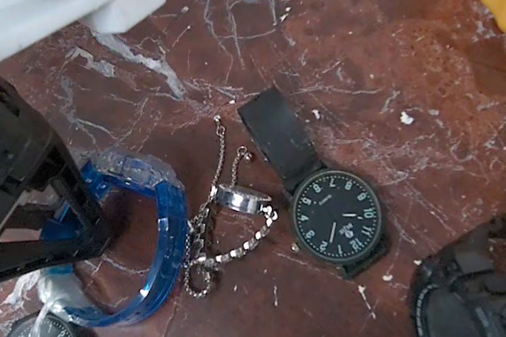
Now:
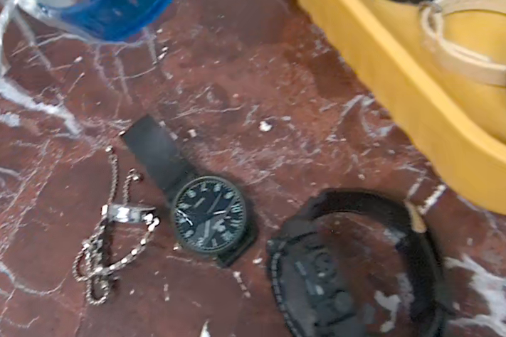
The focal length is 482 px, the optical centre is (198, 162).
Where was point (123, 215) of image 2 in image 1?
[237, 202]
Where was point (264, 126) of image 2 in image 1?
[405, 118]
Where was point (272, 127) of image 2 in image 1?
[415, 121]
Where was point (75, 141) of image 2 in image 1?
[178, 104]
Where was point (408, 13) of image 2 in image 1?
out of view
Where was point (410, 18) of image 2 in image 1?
out of view
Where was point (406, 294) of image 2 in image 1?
out of view
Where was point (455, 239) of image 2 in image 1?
out of view
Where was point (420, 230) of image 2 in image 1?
out of view
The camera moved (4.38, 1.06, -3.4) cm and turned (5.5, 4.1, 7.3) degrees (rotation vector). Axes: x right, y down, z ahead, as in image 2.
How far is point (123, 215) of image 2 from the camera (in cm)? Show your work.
In image 1: (237, 202)
Lens distortion: small
Corrected for the turn = (237, 202) rotated by (-5.5, -4.1, -7.3) degrees = (211, 246)
Shift in x = 211 − 123 = 88 px
Pixels from centre = 211 − 198 = 13 px
Depth = (focal length × move right − pixels from centre × move ahead) / shift = (482 × 4.38 − 13 × (-3.4)) / 88 = (2111.16 − (-44.2)) / 88 = 2155.36 / 88 = 24.5 cm
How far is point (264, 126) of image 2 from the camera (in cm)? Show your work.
In image 1: (405, 118)
Lens distortion: small
Corrected for the turn = (405, 118) rotated by (-5.5, -4.1, -7.3) degrees = (360, 142)
Shift in x = 360 − 264 = 96 px
Pixels from centre = 360 − 198 = 162 px
Depth = (focal length × move right − pixels from centre × move ahead) / shift = (482 × 4.38 − 162 × (-3.4)) / 96 = (2111.16 − (-550.8)) / 96 = 2661.96 / 96 = 27.7 cm
